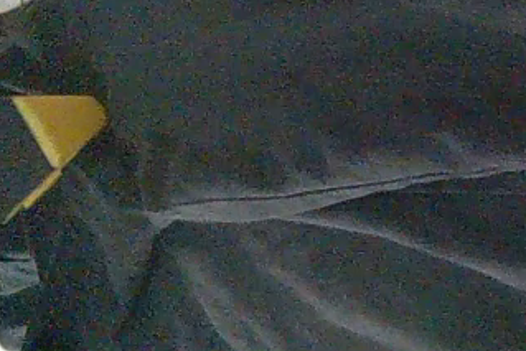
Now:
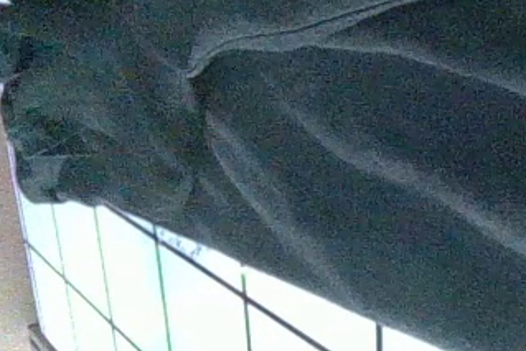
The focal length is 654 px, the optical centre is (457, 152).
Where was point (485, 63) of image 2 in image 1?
[460, 248]
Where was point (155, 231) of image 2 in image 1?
out of view
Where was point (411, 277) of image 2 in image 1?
out of view
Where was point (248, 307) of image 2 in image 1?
out of view
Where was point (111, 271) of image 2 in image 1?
out of view
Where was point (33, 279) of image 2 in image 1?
out of view
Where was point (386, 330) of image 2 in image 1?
out of view
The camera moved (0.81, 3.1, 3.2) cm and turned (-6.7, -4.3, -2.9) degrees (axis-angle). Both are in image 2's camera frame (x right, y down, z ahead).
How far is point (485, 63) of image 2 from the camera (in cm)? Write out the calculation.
In image 1: (460, 248)
Lens distortion: small
Without the rotation = (460, 248) rotated by (6.7, 4.3, 2.9) degrees = (506, 172)
Disparity in y = 172 - 63 = 109 px
Pixels from centre = 172 - 152 = 20 px
Depth = (focal length · move down - pixels from centre · move ahead) / disparity = (654 · 3.1 - 20 · 3.2) / 109 = (2027.4 - 64) / 109 = 1963.4 / 109 = 18.0 cm
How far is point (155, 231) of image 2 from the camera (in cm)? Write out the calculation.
In image 1: out of view, so can't triangulate
Depth ≈ 37.9 cm
